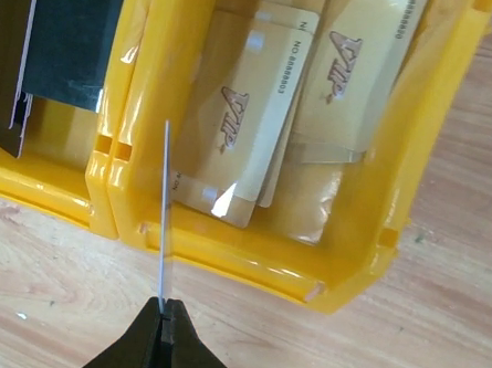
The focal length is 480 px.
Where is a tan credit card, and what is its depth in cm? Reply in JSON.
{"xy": [257, 51], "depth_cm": 23.4}
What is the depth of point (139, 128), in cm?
19.5
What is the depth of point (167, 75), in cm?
20.0
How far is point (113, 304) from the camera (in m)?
0.307
